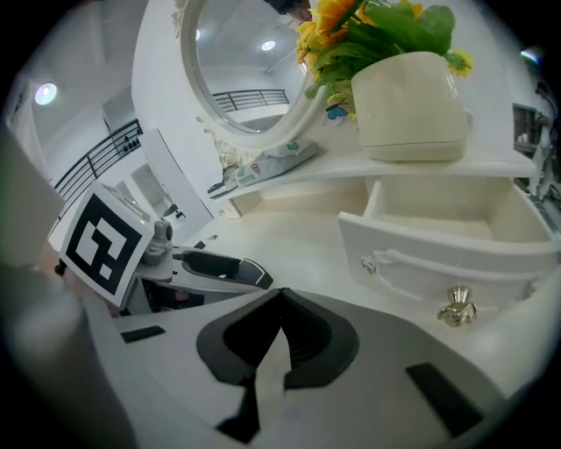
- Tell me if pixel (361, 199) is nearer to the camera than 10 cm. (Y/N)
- N
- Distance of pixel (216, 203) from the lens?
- 46.8 cm
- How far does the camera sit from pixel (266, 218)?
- 33.5 cm
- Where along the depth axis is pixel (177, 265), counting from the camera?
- 10.4 cm
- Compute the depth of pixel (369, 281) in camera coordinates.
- 9.3 cm
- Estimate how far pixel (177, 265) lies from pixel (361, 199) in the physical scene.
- 27.9 cm
